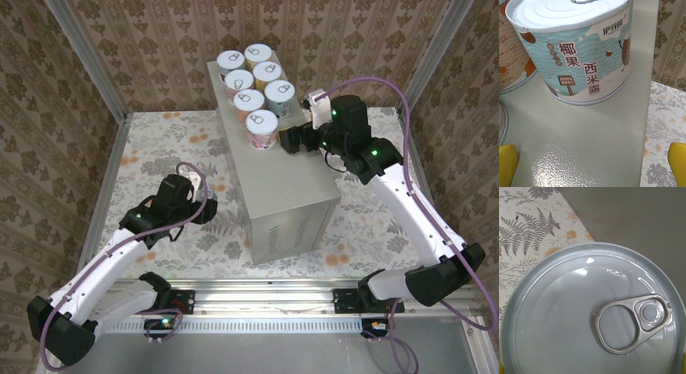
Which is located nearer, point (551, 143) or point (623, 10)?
point (623, 10)

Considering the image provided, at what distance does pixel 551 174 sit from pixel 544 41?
0.07 metres

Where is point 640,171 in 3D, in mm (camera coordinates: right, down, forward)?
(27, 43, 84)

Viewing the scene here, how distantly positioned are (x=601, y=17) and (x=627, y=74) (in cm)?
6.4

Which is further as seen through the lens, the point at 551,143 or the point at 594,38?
the point at 551,143

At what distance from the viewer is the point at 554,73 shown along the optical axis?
0.310ft

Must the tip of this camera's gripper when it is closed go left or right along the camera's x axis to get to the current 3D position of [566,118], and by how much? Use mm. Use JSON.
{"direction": "left", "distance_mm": 19}

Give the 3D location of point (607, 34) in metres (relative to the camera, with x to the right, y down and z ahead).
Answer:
(0.008, -0.029, 0.075)

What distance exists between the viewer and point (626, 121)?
103 millimetres

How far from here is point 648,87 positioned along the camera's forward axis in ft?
0.39

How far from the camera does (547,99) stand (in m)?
0.12

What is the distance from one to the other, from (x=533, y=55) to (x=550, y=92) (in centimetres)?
4.0

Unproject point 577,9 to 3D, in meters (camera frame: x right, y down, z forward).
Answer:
(-0.008, -0.043, 0.078)

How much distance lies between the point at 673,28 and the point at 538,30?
1.492 ft

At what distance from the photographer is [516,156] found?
3.66 inches

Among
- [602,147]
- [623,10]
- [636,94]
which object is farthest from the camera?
[636,94]

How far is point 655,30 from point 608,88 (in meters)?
0.10

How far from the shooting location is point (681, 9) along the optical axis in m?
0.38

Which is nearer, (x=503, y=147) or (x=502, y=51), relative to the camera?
(x=503, y=147)

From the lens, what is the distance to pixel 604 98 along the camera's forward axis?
0.11 m

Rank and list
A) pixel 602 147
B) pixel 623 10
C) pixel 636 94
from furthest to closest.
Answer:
pixel 636 94 > pixel 602 147 > pixel 623 10

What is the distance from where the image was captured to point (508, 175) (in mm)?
84

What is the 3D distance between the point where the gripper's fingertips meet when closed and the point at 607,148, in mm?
9

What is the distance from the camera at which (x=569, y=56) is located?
0.08 m

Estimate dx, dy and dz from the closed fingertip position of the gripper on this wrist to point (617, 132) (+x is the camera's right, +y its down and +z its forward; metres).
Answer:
(0.016, -0.010, 0.005)

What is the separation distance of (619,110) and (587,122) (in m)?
0.03

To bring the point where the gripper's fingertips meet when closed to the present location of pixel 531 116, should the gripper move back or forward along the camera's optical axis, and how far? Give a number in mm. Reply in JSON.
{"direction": "forward", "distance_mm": 19}
